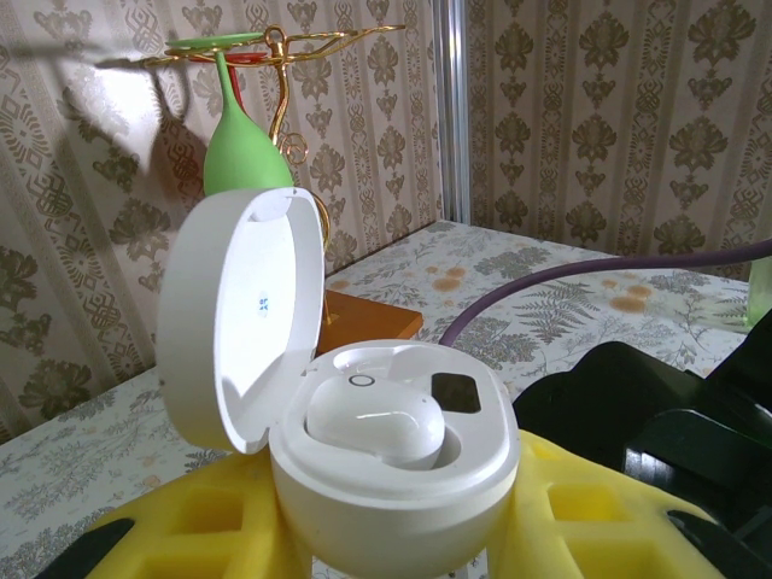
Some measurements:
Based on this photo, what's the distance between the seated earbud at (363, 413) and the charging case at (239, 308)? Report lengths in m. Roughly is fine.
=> 0.03 m
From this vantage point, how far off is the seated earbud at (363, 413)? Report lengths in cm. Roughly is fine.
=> 7 cm
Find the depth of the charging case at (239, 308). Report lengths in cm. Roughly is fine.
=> 8 cm
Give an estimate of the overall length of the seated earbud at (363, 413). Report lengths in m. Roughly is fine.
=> 0.02 m
